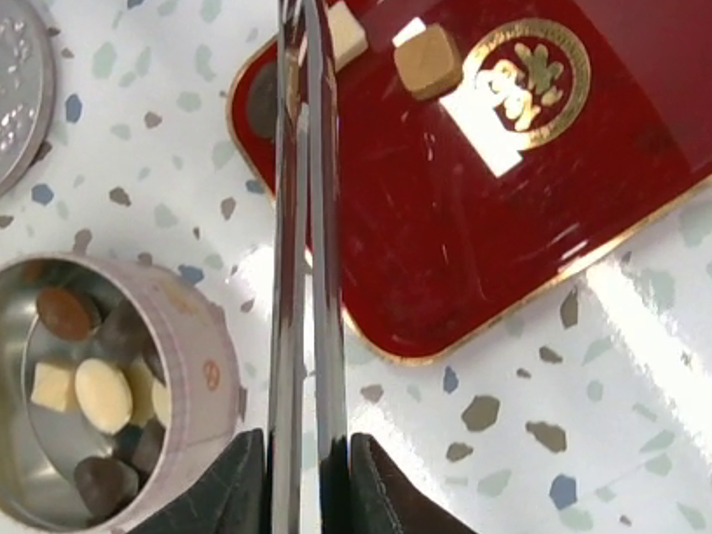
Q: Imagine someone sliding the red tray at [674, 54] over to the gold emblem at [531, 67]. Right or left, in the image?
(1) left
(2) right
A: 1
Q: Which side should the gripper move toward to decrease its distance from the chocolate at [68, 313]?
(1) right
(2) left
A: 2
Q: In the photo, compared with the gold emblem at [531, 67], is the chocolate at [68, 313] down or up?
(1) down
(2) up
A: 1
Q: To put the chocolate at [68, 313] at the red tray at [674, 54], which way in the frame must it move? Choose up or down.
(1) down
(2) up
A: 2
